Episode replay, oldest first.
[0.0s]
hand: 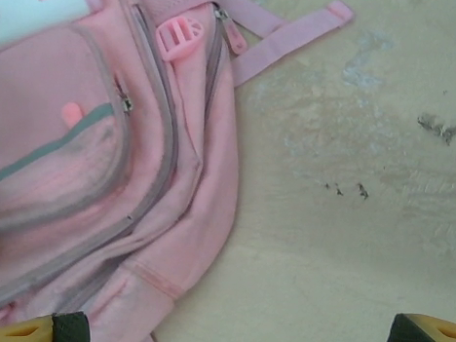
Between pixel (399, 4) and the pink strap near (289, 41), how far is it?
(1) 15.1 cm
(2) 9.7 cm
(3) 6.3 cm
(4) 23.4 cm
(2)
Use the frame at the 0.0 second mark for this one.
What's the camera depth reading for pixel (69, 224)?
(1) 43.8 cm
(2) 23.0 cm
(2)
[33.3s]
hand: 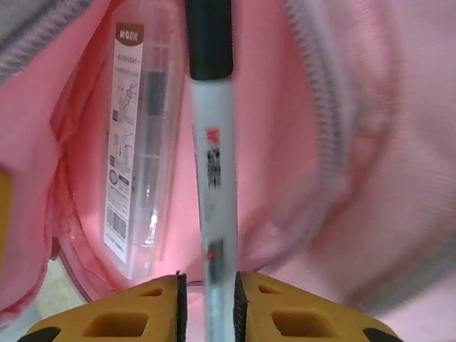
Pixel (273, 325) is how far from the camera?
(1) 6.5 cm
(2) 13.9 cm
(1)
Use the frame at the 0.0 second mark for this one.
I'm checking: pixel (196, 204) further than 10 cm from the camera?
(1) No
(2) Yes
(2)
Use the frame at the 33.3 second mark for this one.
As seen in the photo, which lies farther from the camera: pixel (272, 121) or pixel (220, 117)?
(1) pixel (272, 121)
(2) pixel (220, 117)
(1)
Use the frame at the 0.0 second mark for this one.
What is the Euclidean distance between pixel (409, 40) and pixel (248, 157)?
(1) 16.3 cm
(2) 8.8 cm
(1)
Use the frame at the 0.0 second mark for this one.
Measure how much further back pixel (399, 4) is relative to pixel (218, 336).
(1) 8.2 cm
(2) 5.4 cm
(1)
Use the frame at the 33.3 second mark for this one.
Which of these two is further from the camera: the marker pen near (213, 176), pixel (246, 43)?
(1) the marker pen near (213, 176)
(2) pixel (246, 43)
(2)
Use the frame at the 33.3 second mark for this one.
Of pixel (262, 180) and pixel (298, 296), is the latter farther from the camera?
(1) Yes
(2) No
(2)
